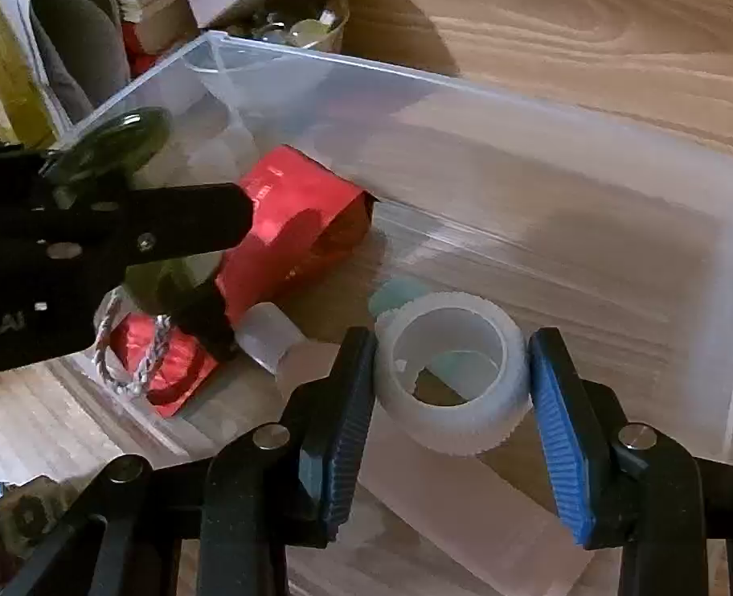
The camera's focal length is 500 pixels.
Q: distance camera the point at (465,228)
Answer in m. Tell me briefly.
A: Maybe 0.220 metres.
Q: distance camera the point at (57,20)
Answer in m. Tell me briefly.
A: Maybe 0.218 metres.
Q: distance camera the point at (294,51)
Answer in m. Tell me briefly.
A: Maybe 0.197 metres.
Q: distance camera the point at (132,396)
Answer in m. Tell me briefly.
A: Maybe 0.187 metres.
Q: distance camera the point at (402,216)
Answer in m. Tell me briefly.
A: Maybe 0.231 metres.
Q: distance camera the point at (192,452)
Answer in m. Tell me briefly.
A: Maybe 0.178 metres.
Q: How far into the scene is the point at (292,188), counting from the camera (m)? Tell me briefly.
A: 0.210 metres.
Q: How far from the point at (57,20) is the point at (294,51) (m)? Tell me briefly.
A: About 0.165 metres.
